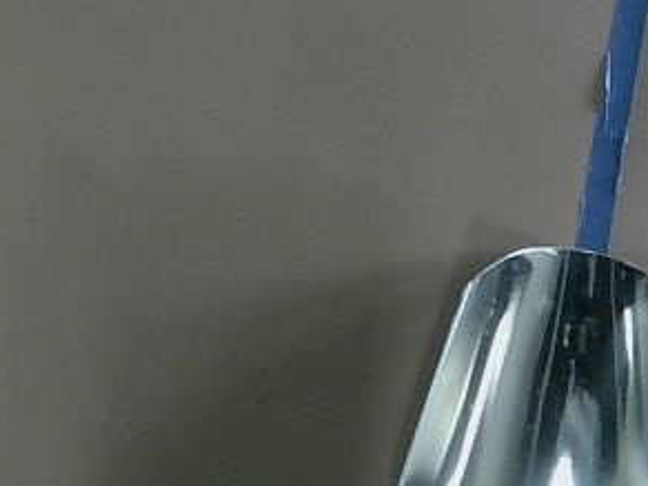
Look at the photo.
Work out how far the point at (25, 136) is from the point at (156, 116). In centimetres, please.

4.1 cm

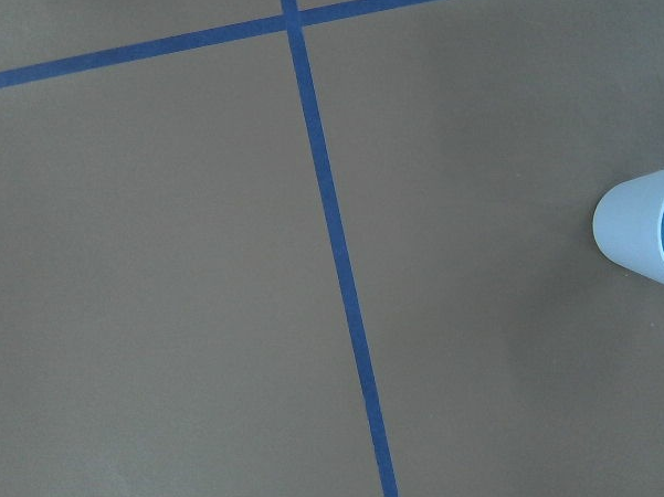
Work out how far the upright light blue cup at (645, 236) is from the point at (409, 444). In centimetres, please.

19.5 cm

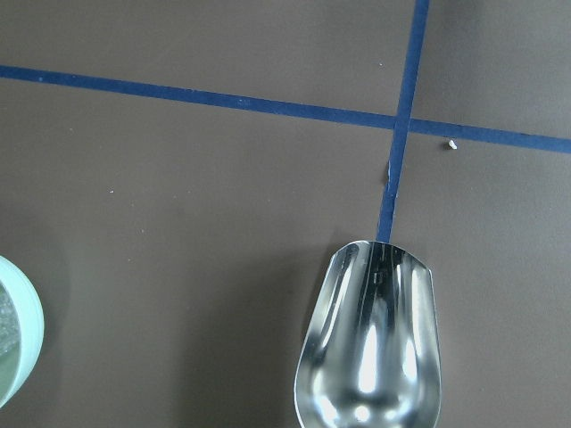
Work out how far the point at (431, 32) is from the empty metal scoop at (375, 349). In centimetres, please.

23.1 cm

